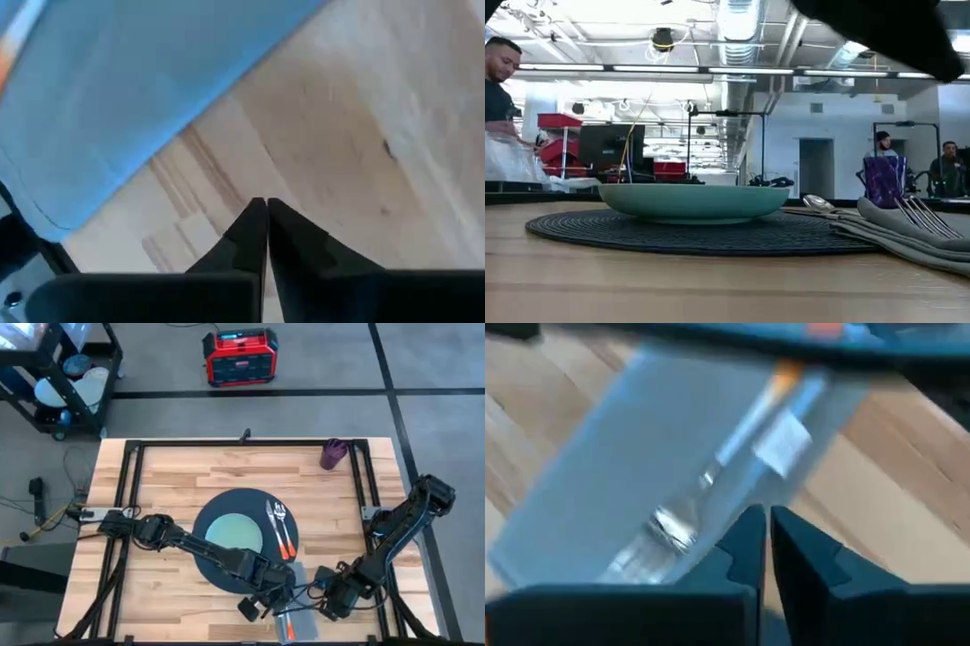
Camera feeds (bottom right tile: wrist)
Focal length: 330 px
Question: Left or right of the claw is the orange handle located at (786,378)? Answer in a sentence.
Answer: The orange handle located at (786,378) is positioned to the gripper's right.

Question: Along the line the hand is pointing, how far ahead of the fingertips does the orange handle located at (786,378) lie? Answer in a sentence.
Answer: The gripper's remaining advance to be level with the orange handle located at (786,378) is 0.112 meters.

